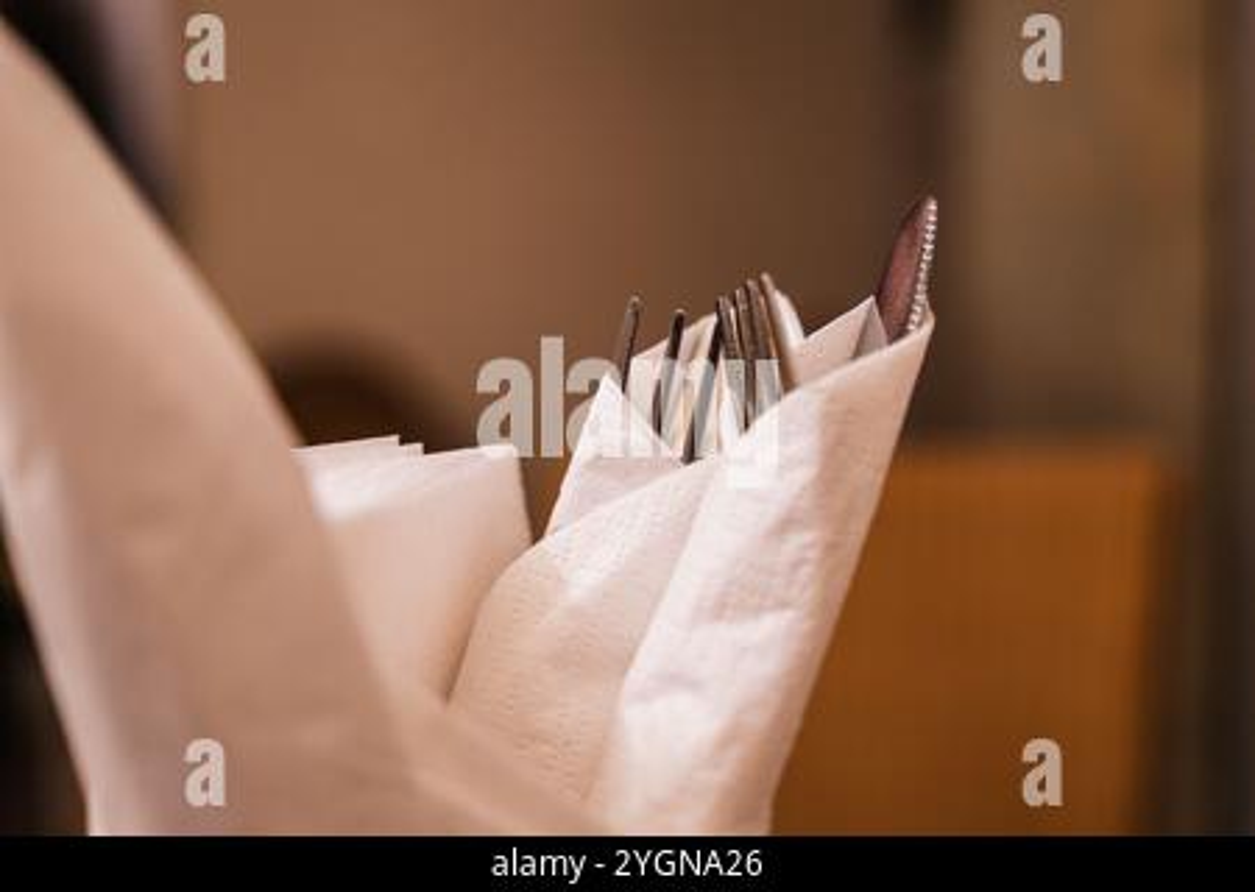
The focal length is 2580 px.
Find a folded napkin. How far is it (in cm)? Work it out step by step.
Pixel: (693, 592)
Edges: (553, 781), (877, 313)
Apparent span = sqrt((877 - 553)^2 + (781 - 313)^2) = 569 px
True span ≈ 17.5 cm
Distance from the camera = focal length * true span / apparent span = 2580 * 17.5 / 569 = 79.3 cm
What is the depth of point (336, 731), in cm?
68.7
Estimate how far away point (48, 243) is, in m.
0.64
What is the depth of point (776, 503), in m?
0.77
